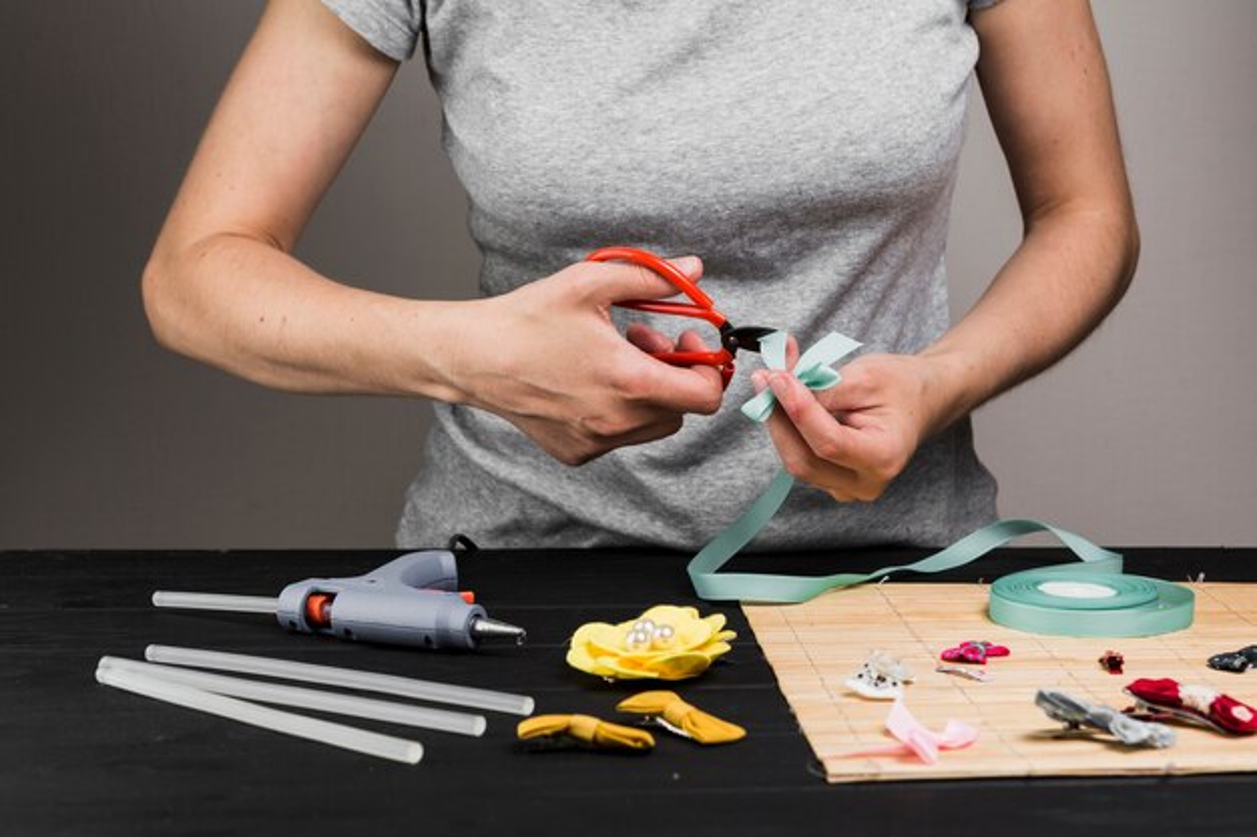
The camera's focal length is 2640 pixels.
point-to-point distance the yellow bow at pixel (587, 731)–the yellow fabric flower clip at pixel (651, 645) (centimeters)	10
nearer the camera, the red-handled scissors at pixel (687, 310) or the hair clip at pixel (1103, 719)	hair clip
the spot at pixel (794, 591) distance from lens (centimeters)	146
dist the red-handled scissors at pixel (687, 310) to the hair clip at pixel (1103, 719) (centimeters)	36
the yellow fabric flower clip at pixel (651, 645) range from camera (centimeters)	130
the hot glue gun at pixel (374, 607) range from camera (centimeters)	137
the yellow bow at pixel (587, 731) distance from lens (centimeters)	121
